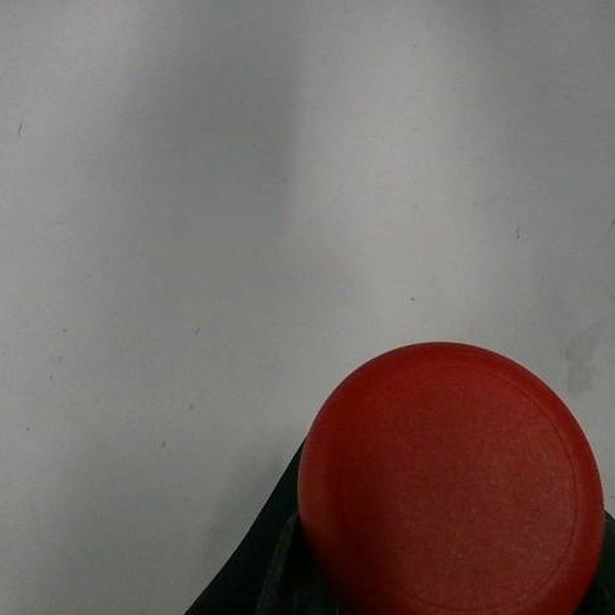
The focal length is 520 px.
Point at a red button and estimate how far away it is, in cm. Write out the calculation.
Location: (450, 481)
Edge pixels: (297, 478), (600, 478)
Span in pixels = 600 - 297 = 303 px
Actual span ~ 3.8 cm
Distance = focal length * actual span / span in pixels = 520 * 3.8 / 303 = 6.5 cm
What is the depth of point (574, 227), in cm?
15.5
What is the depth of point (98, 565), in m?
0.120
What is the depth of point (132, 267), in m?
0.147
